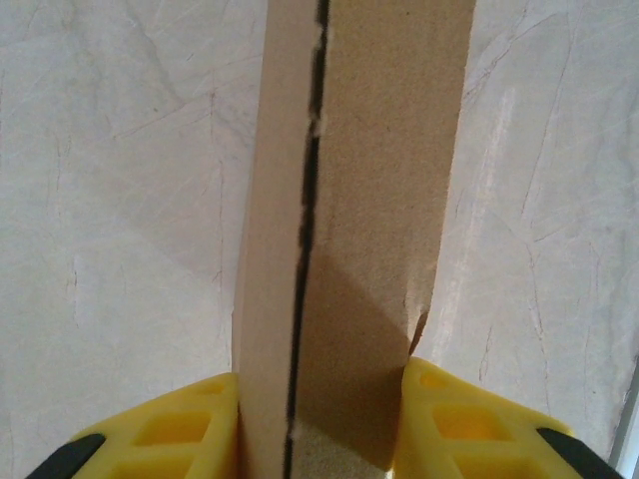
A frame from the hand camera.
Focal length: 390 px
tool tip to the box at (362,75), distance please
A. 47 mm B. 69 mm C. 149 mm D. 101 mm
B
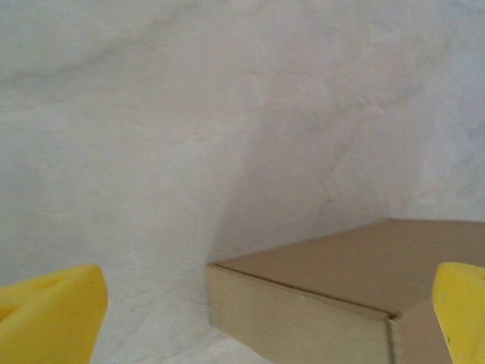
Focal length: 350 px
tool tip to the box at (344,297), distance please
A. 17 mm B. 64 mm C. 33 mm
B
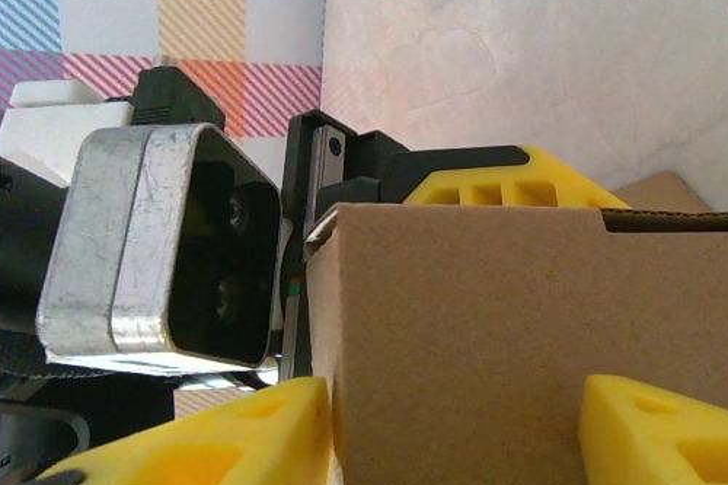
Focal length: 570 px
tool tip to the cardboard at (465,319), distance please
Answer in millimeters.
16 mm
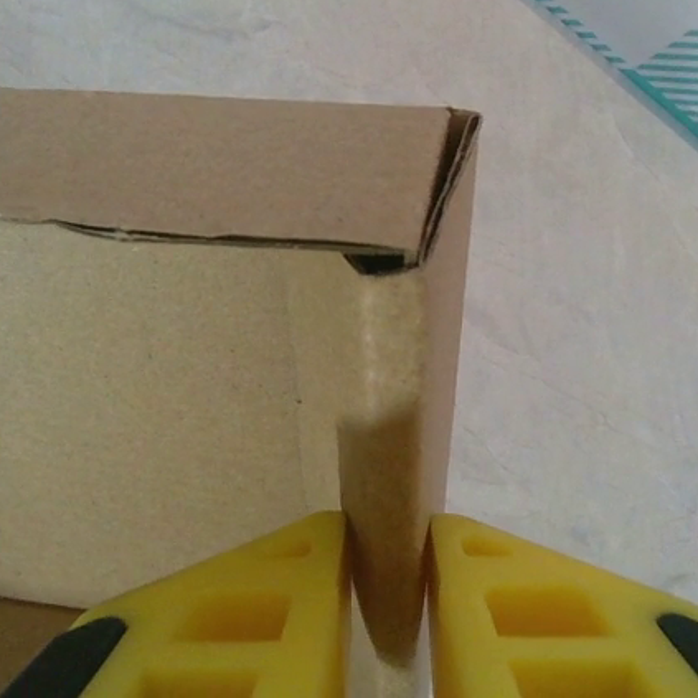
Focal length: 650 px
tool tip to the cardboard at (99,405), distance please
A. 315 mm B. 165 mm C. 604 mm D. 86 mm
D
